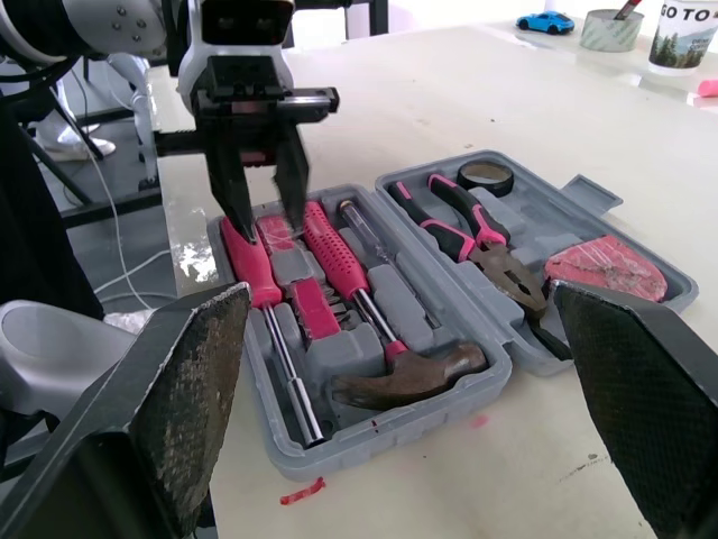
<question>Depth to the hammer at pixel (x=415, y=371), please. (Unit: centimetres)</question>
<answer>around 21.7 centimetres</answer>
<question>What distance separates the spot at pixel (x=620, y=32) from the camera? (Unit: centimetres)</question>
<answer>around 61.6 centimetres</answer>
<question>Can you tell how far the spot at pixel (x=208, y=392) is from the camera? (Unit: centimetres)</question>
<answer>around 7.5 centimetres</answer>
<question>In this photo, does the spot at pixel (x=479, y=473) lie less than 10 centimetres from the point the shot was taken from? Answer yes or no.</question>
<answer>no</answer>
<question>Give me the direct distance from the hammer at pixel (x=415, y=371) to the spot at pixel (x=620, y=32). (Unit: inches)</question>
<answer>around 25.7 inches</answer>
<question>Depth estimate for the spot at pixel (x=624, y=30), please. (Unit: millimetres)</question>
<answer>around 615 millimetres</answer>
